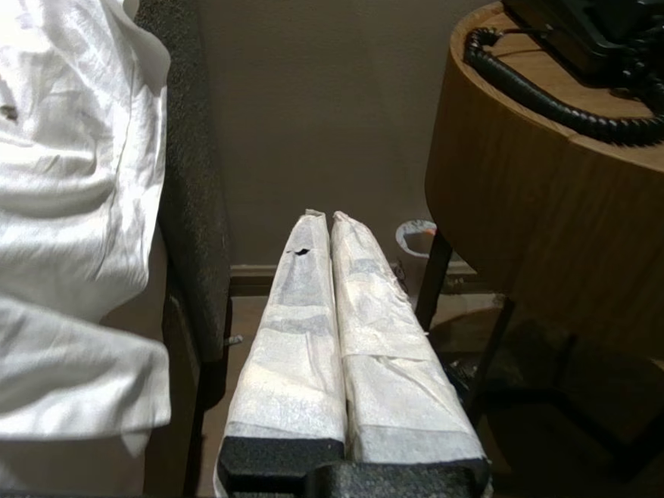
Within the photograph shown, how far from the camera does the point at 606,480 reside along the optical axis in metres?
0.773

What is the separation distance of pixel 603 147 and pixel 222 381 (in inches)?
28.68

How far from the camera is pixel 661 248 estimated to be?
0.340 m

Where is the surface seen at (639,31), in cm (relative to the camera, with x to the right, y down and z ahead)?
(22.4, -16.0, 38.5)

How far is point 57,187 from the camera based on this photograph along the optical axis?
0.958 feet

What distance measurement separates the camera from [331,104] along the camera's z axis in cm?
75.8

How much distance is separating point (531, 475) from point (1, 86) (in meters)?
0.837

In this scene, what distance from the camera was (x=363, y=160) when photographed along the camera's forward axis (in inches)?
33.01

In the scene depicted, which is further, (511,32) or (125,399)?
(511,32)

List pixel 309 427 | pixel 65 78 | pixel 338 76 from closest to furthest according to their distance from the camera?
pixel 309 427
pixel 65 78
pixel 338 76

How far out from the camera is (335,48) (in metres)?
0.698

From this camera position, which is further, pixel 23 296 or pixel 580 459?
pixel 580 459

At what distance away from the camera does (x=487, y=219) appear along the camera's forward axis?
0.433m

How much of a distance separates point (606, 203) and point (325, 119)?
50.4 centimetres

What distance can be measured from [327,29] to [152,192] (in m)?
0.409

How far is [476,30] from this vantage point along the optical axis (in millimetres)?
442

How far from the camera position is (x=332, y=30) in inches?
26.72

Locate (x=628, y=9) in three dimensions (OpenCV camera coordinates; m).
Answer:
(0.216, -0.175, 0.384)

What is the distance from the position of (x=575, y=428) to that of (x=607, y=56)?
0.643 metres

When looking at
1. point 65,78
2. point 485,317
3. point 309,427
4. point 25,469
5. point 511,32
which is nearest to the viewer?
point 309,427

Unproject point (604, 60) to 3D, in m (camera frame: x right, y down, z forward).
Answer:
(0.206, -0.144, 0.397)

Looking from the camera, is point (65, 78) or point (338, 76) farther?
point (338, 76)

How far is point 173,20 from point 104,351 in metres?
0.370
